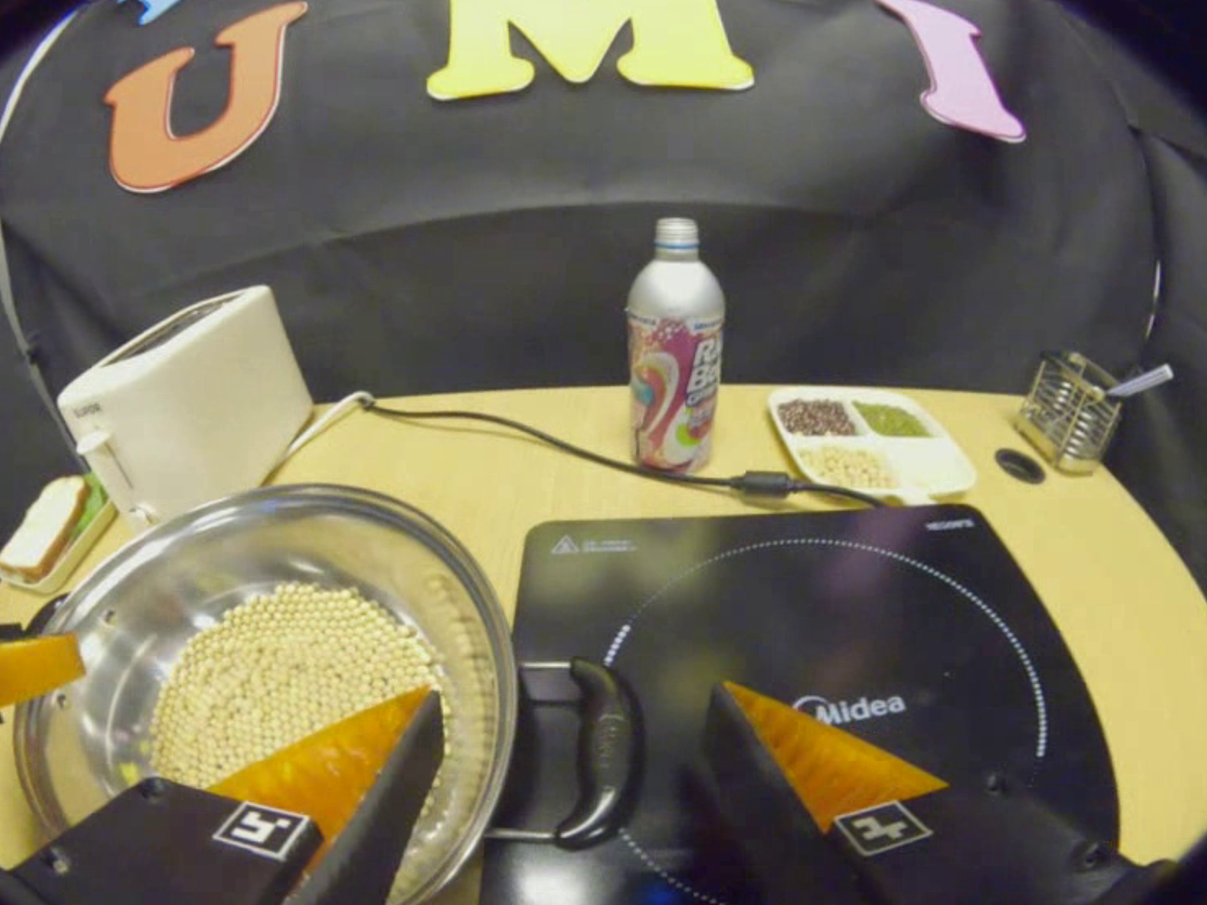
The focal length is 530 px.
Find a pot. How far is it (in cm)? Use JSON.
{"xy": [236, 552], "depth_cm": 26.0}
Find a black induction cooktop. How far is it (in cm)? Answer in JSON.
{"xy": [825, 616], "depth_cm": 21.5}
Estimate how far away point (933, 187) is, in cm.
40.0
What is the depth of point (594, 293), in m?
0.54
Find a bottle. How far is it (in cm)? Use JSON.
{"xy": [674, 347], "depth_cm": 31.7}
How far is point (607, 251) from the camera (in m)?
0.51
